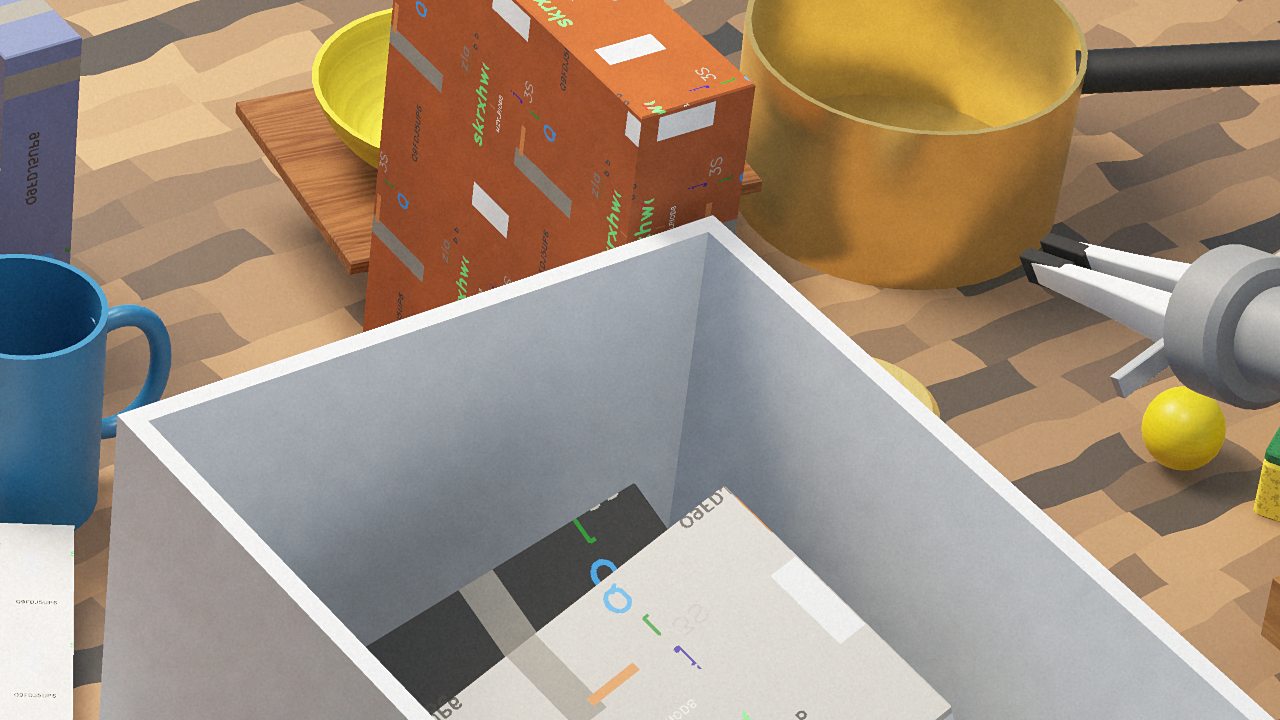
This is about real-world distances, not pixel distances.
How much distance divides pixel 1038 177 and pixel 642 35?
39.1 centimetres

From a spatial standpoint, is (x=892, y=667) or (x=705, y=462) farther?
(x=705, y=462)

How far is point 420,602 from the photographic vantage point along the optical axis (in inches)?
100.34

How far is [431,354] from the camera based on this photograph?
246.2cm

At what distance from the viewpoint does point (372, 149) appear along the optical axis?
2.760 metres

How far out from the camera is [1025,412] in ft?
9.224

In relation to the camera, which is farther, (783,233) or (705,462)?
(783,233)

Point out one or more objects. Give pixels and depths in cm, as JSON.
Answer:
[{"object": "pot", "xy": [934, 80], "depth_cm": 299.8}]

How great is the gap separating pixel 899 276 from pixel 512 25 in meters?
0.379

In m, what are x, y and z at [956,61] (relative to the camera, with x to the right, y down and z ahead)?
(0.161, -0.152, 2.988)

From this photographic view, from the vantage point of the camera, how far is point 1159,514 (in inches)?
108.61

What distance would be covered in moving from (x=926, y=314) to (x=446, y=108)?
339 millimetres

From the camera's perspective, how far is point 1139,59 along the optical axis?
288.7 cm

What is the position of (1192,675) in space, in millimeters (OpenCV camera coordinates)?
(219, 125, 2324)

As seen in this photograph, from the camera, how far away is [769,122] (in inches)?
112.82

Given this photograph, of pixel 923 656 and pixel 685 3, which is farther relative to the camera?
pixel 685 3

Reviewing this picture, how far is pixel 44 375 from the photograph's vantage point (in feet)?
8.526

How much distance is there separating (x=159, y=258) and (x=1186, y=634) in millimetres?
535
